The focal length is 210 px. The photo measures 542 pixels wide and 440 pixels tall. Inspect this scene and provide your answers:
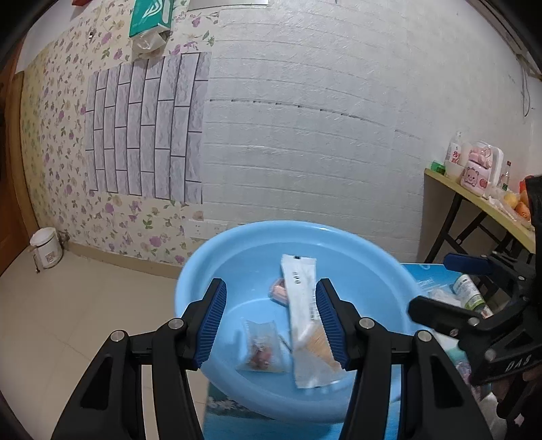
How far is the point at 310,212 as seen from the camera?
2.644 ft

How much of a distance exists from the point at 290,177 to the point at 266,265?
516 millimetres

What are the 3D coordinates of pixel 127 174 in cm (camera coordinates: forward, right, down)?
(73.2, -62.2, -24.0)

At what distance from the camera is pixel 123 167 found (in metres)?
0.716

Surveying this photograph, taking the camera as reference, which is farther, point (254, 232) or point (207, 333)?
point (254, 232)

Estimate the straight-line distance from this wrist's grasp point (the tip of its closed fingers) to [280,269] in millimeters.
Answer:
167

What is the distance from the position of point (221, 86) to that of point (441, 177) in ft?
2.866

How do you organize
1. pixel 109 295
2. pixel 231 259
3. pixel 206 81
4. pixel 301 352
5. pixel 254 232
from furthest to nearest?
1. pixel 109 295
2. pixel 206 81
3. pixel 254 232
4. pixel 231 259
5. pixel 301 352

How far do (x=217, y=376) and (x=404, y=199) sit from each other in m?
0.916

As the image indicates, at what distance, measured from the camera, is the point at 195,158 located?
70.7 centimetres

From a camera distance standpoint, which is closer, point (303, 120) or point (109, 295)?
point (303, 120)

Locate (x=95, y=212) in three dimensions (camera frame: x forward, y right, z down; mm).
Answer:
(830, -944, -91)

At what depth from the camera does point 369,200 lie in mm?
770

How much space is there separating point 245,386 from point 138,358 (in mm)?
81

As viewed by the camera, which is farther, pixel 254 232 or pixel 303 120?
pixel 303 120

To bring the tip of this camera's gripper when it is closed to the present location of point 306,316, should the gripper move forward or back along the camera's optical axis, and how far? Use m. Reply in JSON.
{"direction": "forward", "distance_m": 0.100}

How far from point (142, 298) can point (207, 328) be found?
42.39 inches

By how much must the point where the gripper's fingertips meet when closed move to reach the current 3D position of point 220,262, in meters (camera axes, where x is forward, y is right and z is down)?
(0.104, -0.058, 0.004)

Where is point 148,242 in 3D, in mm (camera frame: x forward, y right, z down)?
(912, -608, 66)

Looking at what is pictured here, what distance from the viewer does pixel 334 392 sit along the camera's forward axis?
0.162 m

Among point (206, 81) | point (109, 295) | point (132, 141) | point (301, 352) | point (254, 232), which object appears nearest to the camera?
point (301, 352)

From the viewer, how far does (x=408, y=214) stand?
79.0 centimetres

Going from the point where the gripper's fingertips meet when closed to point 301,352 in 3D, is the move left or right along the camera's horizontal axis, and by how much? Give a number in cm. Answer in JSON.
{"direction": "right", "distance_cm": 3.4}

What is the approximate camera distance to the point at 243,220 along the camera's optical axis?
0.834 meters

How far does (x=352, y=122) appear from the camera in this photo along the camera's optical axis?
24.50 inches

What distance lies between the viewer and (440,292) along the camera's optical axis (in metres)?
0.288

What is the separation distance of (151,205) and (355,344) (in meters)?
0.940
